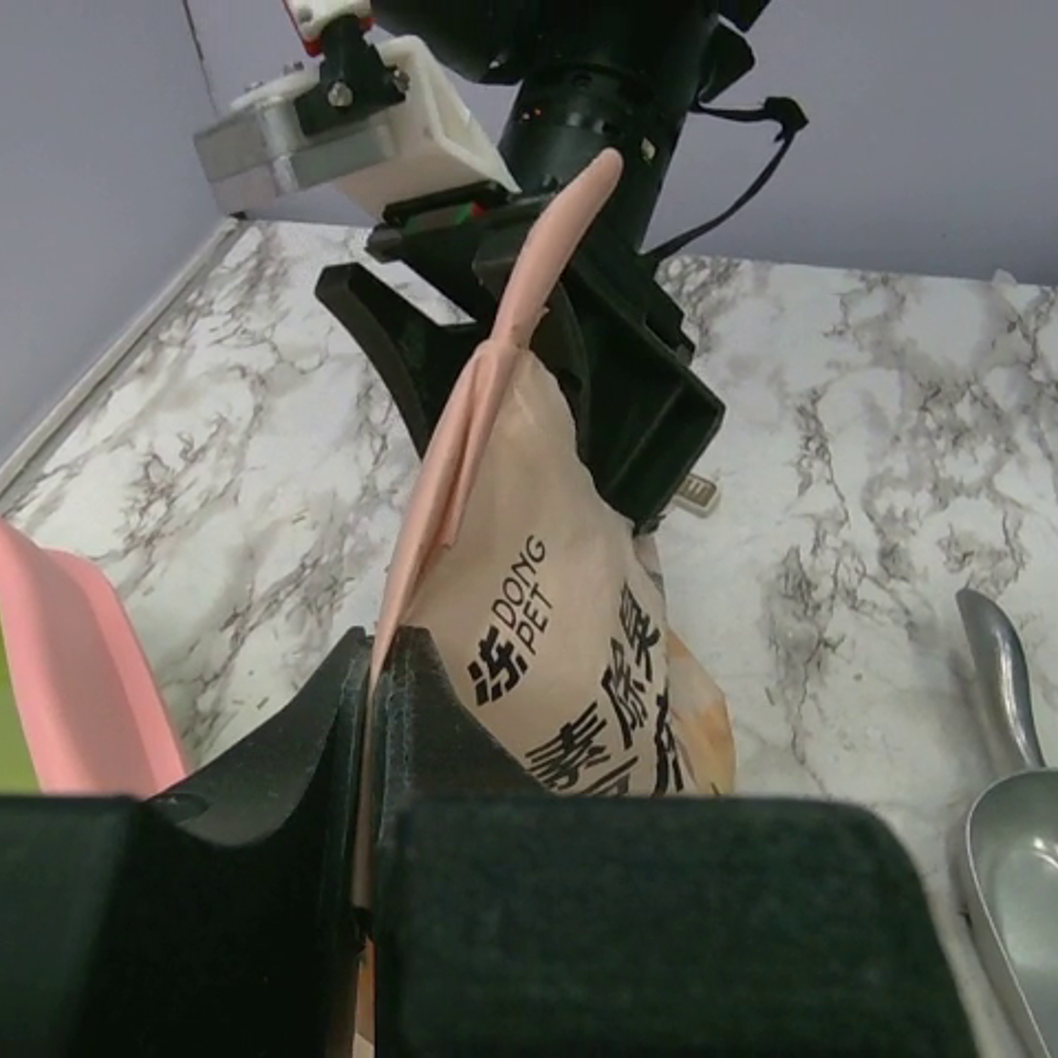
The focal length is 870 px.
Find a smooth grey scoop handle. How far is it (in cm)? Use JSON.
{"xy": [997, 649], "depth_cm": 38.0}
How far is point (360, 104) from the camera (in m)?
0.211
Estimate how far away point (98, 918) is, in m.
0.031
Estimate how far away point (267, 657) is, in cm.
47.7
